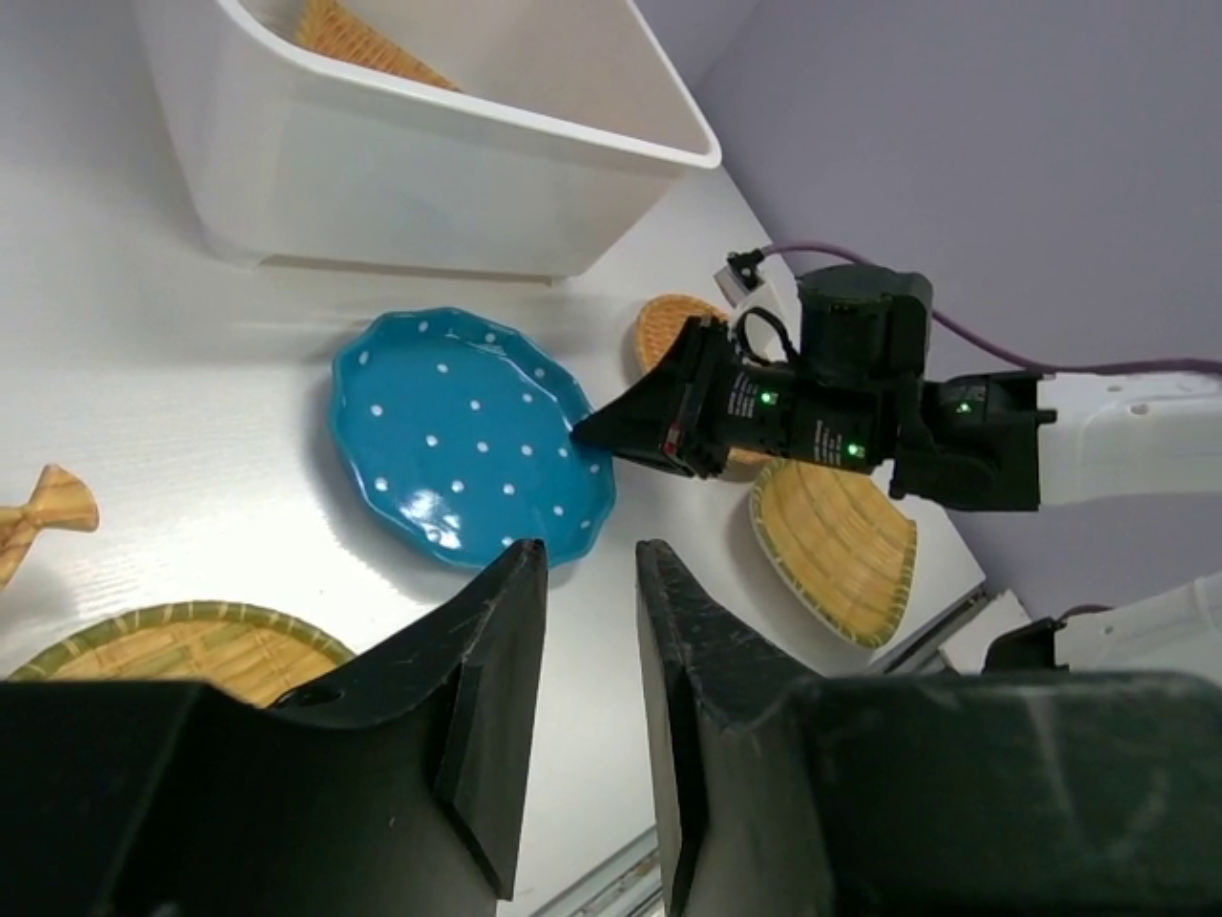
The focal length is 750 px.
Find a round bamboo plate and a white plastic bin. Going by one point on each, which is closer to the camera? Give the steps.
Round bamboo plate: pixel (833, 535), depth ~ 63.1 cm
White plastic bin: pixel (316, 157), depth ~ 38.2 cm
Compare the depths: 38.2 < 63.1
Closer to the camera: white plastic bin
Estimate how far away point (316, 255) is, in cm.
46.6
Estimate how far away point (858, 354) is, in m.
0.41
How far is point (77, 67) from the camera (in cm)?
45.9
